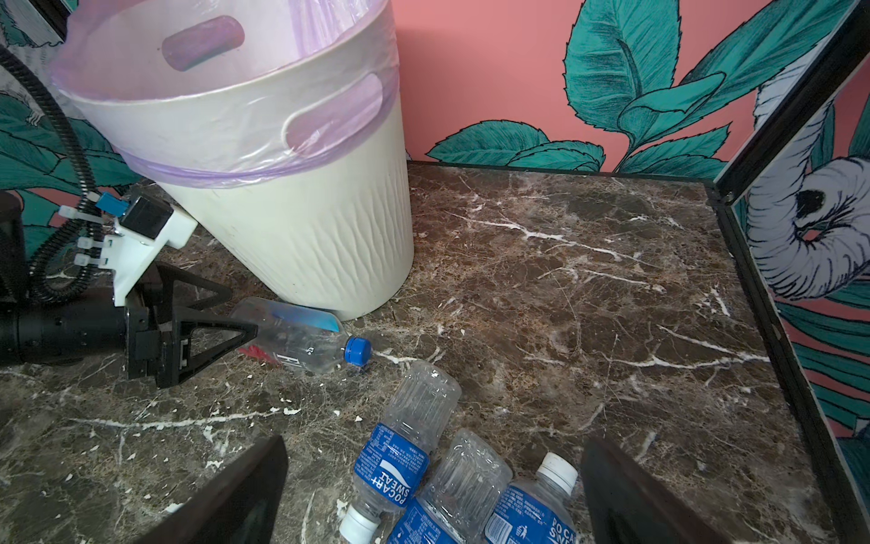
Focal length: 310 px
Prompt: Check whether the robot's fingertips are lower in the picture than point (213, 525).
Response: No

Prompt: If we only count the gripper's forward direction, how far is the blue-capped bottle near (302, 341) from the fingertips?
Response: 0.257 meters

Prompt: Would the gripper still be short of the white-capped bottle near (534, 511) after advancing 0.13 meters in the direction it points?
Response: No

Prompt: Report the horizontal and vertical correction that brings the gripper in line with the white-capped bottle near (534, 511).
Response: 0.087 meters right; 0.185 meters down

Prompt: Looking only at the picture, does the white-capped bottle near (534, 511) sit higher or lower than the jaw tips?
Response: Lower

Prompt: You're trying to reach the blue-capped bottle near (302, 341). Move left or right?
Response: Left

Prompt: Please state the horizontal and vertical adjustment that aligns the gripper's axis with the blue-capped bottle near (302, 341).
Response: 0.162 meters left; 0.154 meters down

